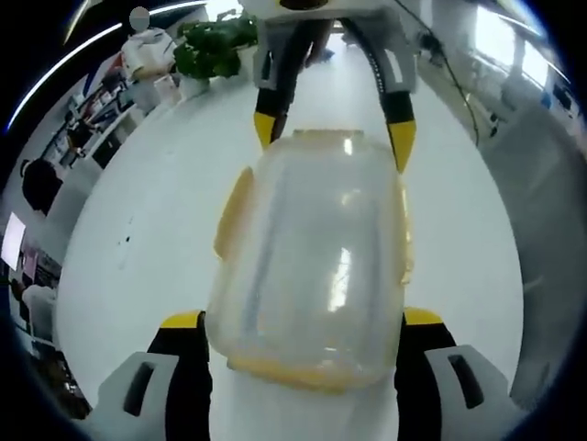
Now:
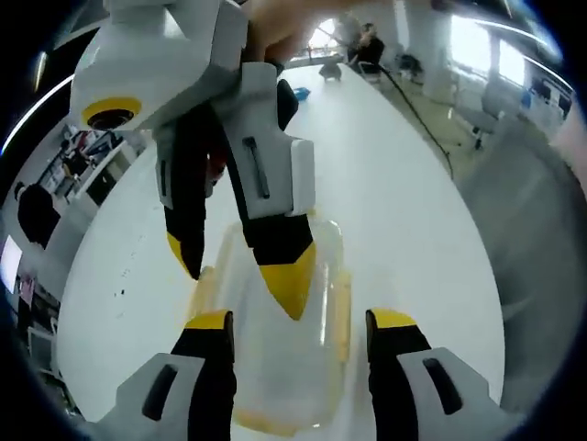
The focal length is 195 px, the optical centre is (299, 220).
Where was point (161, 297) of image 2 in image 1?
[171, 242]
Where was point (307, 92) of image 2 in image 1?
[331, 53]
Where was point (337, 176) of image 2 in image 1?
[369, 125]
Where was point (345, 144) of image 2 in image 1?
[373, 99]
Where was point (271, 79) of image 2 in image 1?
moved
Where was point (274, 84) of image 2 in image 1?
moved
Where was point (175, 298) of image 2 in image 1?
[187, 241]
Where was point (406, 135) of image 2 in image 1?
[432, 101]
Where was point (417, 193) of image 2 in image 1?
[446, 151]
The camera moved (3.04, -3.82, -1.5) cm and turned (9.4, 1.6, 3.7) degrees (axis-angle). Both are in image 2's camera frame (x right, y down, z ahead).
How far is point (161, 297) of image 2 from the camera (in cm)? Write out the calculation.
In image 1: (171, 242)
Lens distortion: too large to triangulate
Depth ≈ 21.7 cm
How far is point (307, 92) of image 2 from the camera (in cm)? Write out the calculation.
In image 1: (331, 53)
Lens distortion: too large to triangulate
Depth ≈ 59.2 cm
